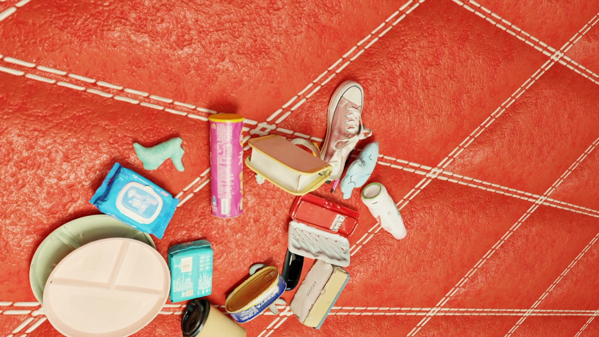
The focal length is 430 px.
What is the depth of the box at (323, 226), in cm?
106.8
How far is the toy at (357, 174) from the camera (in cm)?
105.0
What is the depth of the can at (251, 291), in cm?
100.1
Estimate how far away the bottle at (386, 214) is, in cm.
114.9
